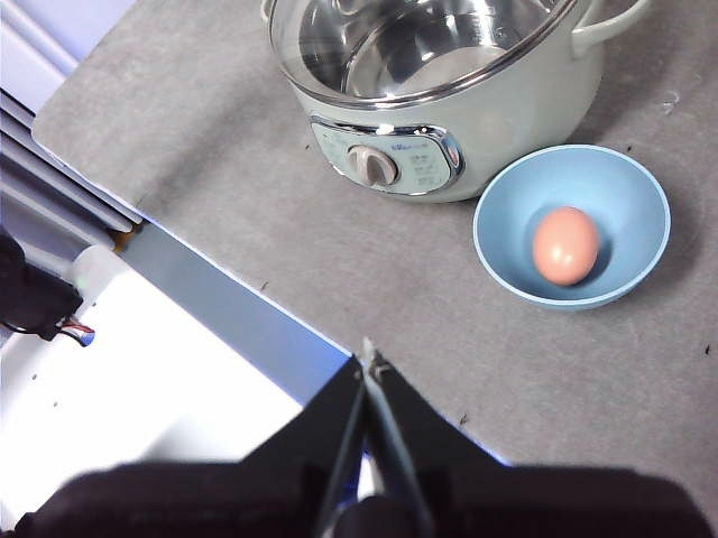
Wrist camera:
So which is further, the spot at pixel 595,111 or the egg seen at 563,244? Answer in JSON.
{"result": "spot at pixel 595,111"}
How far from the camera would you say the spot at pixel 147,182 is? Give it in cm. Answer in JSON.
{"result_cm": 59.1}
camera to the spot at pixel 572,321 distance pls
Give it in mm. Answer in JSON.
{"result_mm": 362}
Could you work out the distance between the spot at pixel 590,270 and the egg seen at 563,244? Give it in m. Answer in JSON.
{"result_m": 0.033}
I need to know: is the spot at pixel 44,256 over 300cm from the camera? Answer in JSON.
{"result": false}
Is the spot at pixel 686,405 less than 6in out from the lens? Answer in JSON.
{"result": false}
